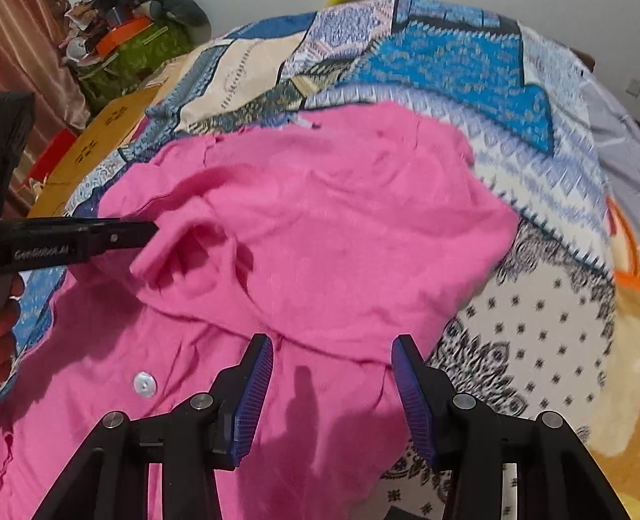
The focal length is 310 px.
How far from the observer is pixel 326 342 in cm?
15.2

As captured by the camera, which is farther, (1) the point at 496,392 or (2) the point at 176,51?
(2) the point at 176,51

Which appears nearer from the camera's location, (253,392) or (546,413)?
(546,413)

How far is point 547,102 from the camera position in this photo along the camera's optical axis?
0.245 metres

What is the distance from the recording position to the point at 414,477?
0.118 m

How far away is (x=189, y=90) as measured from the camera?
48.9 cm

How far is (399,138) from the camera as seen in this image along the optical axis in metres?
0.214

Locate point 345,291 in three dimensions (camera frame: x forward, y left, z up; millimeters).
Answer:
(162, -14, -17)

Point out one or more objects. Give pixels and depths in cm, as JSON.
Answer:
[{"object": "white button", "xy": [143, 382], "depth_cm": 14.6}, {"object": "cardboard box", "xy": [105, 137], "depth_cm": 58.8}, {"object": "bedspread", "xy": [538, 316], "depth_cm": 16.3}, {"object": "cuff", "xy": [174, 248], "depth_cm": 17.7}]

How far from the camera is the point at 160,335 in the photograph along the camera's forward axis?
0.165m

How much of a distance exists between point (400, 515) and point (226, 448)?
109 mm

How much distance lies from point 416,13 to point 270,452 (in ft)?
1.985

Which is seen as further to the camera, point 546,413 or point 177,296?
point 177,296

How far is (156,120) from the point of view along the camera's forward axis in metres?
0.465

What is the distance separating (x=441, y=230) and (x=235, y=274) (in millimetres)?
124

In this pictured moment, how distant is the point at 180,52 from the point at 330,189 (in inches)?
65.45

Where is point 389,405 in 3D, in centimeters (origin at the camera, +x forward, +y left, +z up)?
(13.4, -3.3, -7.0)

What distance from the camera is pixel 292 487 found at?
0.113 meters
